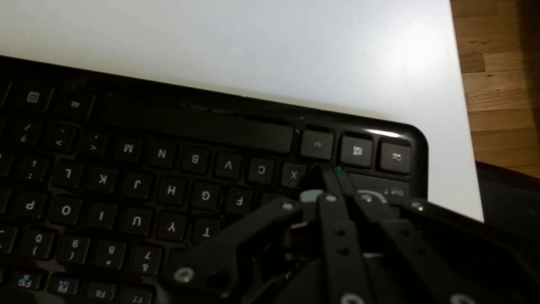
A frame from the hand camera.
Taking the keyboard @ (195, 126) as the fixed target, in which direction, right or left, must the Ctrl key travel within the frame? Left
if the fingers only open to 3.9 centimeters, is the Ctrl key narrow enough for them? Yes
